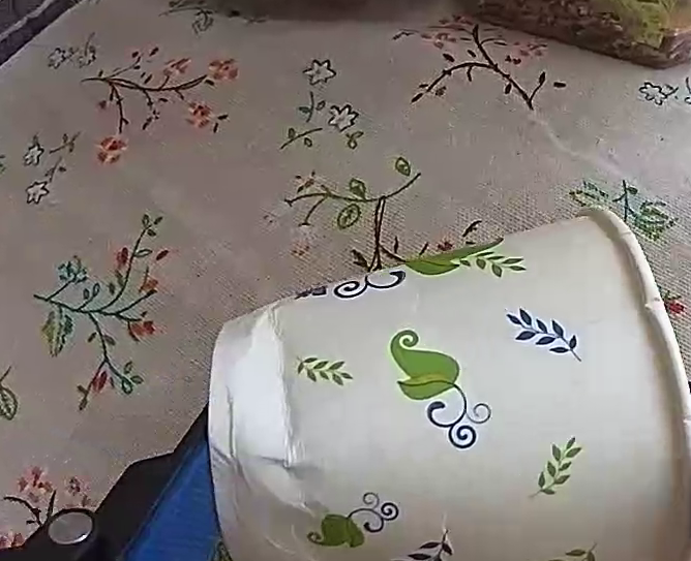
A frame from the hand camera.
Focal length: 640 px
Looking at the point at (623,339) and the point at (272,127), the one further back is the point at (272,127).
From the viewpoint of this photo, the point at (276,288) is 166 millimeters away.
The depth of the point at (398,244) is 167 millimeters.
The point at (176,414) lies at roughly 156 millimeters from the camera.
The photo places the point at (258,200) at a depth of 178 millimeters.
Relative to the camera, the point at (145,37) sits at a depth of 215 millimeters.
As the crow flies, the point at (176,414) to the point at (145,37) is 138 millimeters.
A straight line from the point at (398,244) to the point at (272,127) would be 56 millimeters long.
